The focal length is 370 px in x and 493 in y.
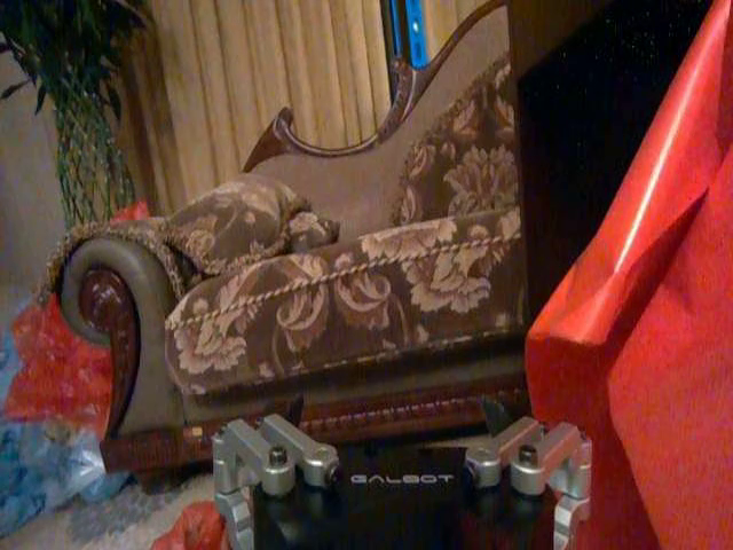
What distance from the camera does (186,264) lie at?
1079 millimetres

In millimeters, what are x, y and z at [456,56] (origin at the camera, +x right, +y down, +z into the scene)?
(399, -786, 1720)

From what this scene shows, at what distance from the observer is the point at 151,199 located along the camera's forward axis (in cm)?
255.3

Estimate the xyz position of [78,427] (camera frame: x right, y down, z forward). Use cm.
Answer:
(-90.7, 33.8, 114.7)

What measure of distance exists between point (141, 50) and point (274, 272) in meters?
2.149

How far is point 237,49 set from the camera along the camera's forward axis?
2341mm

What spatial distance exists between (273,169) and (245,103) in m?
0.797

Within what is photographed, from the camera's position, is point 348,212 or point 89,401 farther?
point 348,212

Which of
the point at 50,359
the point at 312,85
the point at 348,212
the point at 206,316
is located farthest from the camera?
the point at 312,85

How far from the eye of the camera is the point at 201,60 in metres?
2.372

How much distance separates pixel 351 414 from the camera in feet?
3.350

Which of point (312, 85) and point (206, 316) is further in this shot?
point (312, 85)

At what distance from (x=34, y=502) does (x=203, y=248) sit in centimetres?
83.6

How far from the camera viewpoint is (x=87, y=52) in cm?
177.0

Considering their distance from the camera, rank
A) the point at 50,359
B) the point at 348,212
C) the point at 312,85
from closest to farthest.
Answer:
the point at 50,359, the point at 348,212, the point at 312,85

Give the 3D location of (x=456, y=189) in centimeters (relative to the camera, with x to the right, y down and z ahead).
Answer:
(32.8, -26.6, 142.0)

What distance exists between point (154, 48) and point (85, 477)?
2.057 meters

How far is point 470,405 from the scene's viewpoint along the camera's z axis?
0.978m

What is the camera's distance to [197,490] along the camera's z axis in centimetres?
110.2

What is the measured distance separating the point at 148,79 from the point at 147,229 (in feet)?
5.947

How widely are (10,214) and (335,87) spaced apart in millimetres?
1829

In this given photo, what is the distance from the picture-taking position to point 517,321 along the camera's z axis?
33.56 inches

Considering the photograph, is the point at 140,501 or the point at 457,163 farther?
the point at 457,163
